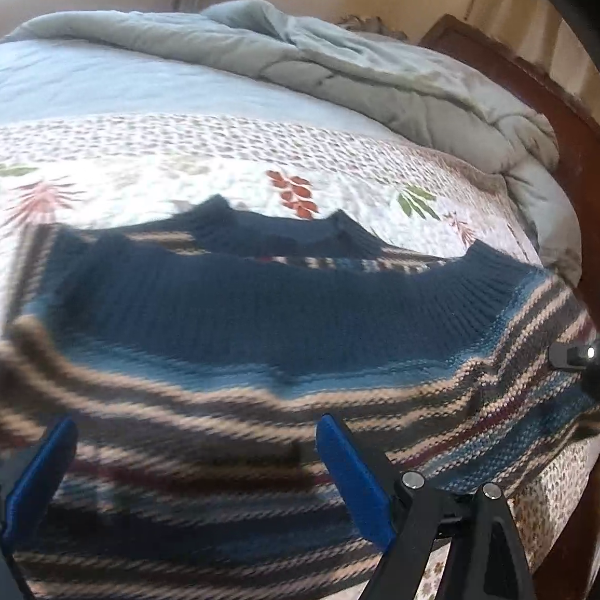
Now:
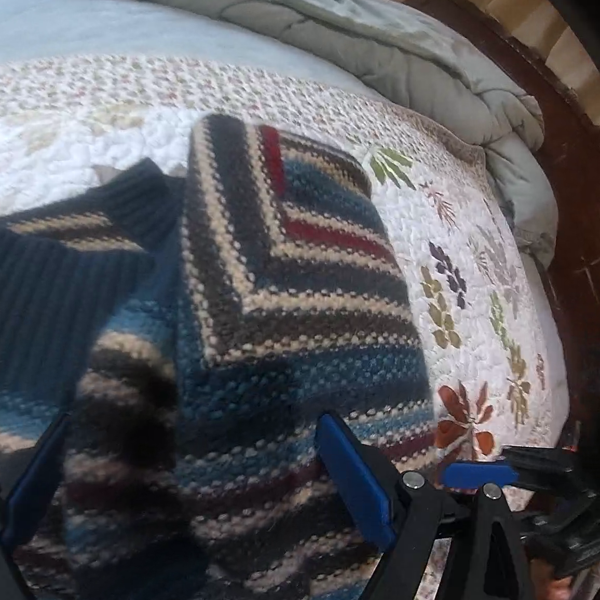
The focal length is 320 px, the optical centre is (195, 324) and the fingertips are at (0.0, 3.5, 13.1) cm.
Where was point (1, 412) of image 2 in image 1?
[112, 359]
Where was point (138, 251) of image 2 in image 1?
[227, 256]
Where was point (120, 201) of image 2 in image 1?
[201, 224]
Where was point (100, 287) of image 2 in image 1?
[197, 278]
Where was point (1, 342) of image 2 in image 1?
[118, 309]
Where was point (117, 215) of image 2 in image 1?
[199, 234]
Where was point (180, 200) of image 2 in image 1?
[247, 226]
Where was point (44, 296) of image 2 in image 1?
[153, 281]
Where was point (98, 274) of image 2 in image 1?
[195, 269]
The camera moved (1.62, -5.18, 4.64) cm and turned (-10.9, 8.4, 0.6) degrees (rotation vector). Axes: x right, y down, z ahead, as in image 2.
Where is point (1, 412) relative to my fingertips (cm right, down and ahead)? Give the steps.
Same point in image 1: (112, 359)
Lens distortion: too large to triangulate
Depth by eye ≈ 12.1 cm
Right of the camera ≈ -8.8 cm
Down from the camera ≈ 4.0 cm
Offset = (right, down, depth) − fingertips = (-8.8, 4.0, 12.1) − (0.0, 3.5, 13.1) = (-8.8, 0.5, -1.0) cm
Between the fingers? no
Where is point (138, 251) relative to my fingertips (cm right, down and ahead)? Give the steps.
Same point in image 1: (227, 256)
Lens distortion: small
Without the rotation = (227, 256) rotated by (10.9, -8.4, -0.6) degrees = (179, 189)
Disparity in y = 189 − 251 = -62 px
Pixels from centre = 189 − 324 = -135 px
Depth = (focal length × move down − pixels from centre × move ahead) ÷ disparity = (320 × (-5.18) − (-135) × 4.64) ÷ (-62) = (-1657.6 − (-626.4)) ÷ (-62) = -1031.2 ÷ (-62) = 16.6 cm
Right of the camera ≈ -3.1 cm
Down from the camera ≈ -3.9 cm
Offset = (right, down, depth) − fingertips = (-3.1, -3.9, 16.6) − (0.0, 3.5, 13.1) = (-3.1, -7.4, 3.5) cm
Between the fingers? no
